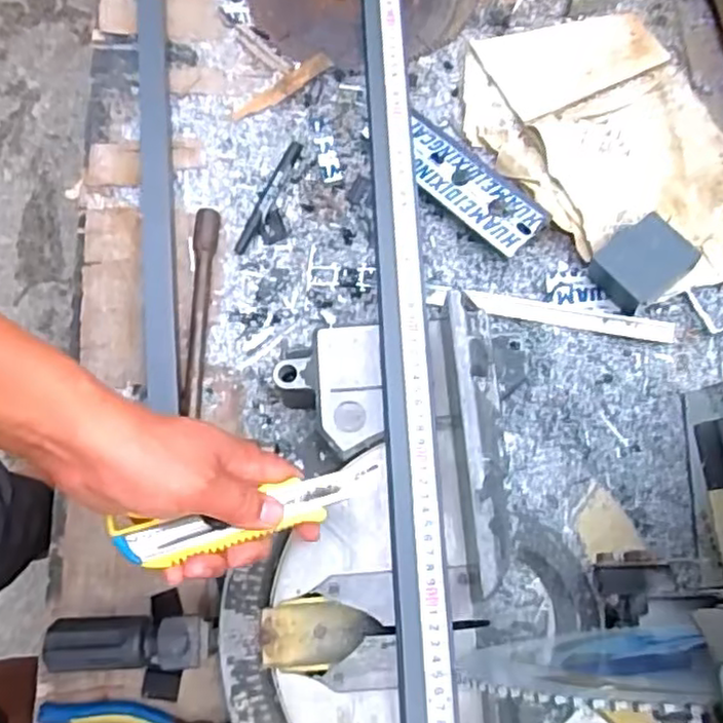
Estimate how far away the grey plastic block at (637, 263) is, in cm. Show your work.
Endpoints: (608, 298), (676, 231)
True size ≈ 8.9 cm
Apparent size = sqrt((676 - 608)^2 + (298 - 231)^2) = 95 px
Focal length ≈ 680 px
Depth = focal length * true size / apparent size = 680 * 8.9 / 95 = 63.7 cm
